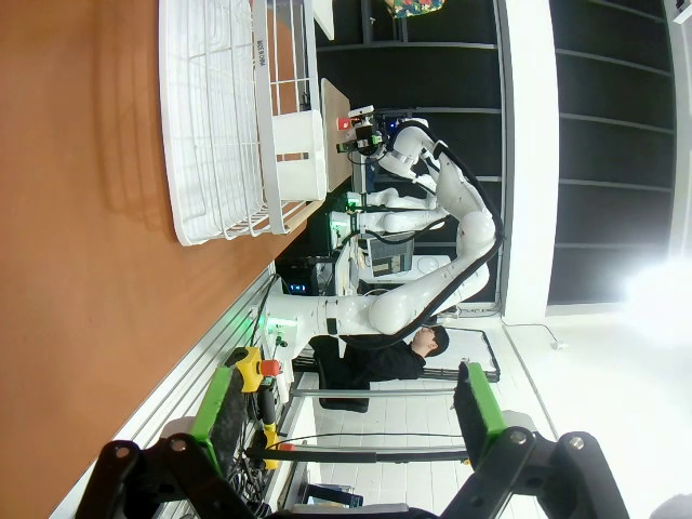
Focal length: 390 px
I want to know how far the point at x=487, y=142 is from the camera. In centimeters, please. 446.1 centimeters
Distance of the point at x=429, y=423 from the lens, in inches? 122.9 inches
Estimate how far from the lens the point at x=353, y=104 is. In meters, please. 4.767 meters
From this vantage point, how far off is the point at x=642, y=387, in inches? 120.7 inches
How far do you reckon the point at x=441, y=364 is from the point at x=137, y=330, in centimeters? 389.9 centimeters
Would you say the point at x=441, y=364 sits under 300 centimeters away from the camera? No
